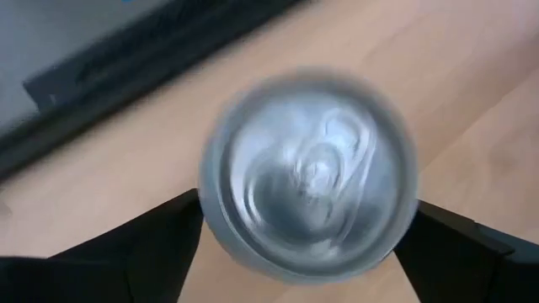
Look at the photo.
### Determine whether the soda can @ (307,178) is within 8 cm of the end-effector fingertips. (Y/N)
Y

